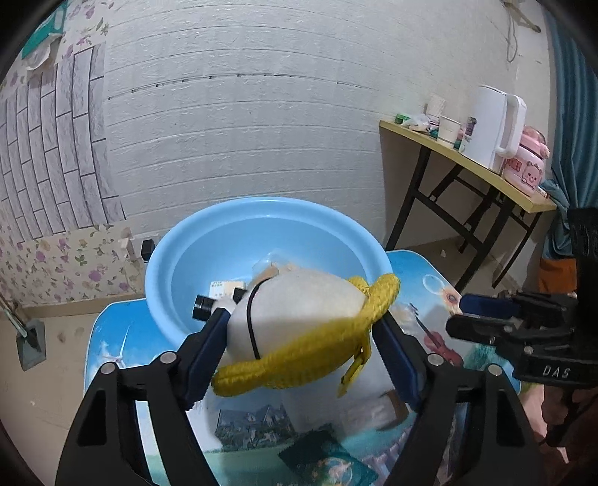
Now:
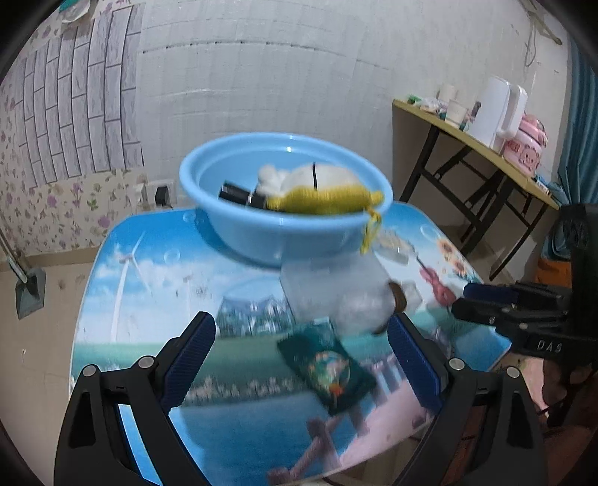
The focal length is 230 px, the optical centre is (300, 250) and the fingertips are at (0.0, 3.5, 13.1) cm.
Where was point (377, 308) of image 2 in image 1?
[377, 412]
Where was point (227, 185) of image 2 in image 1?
[200, 298]
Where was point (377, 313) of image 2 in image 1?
[377, 416]
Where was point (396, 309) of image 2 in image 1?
[396, 417]
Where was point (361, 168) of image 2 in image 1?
[352, 233]
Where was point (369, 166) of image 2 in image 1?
[361, 229]
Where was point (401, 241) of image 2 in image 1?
[402, 310]
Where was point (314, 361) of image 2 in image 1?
[316, 468]
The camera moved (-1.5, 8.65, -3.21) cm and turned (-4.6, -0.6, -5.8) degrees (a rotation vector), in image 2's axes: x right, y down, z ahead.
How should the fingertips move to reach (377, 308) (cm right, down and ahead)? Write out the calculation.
In image 1: (377, 412)
Lens distortion: too large to triangulate
Depth by eye: about 18.4 cm
Right of the camera: about 6.6 cm
Down from the camera: about 5.0 cm
Offset = (right, down, depth) - fingertips = (6.6, 5.0, 18.4) - (0.0, 3.5, 13.1) = (6.6, 1.5, 5.3) cm
Would closing now pinch that exact spot? no
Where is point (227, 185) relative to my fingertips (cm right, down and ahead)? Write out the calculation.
In image 1: (200, 298)
Lens distortion: too large to triangulate
Depth by eye: about 21.9 cm
Right of the camera: about -7.4 cm
Down from the camera: about -6.6 cm
Offset = (right, down, depth) - fingertips = (-7.4, -6.6, 21.9) - (0.0, 3.5, 13.1) = (-7.4, -10.1, 8.8) cm
Would closing now pinch that exact spot? no
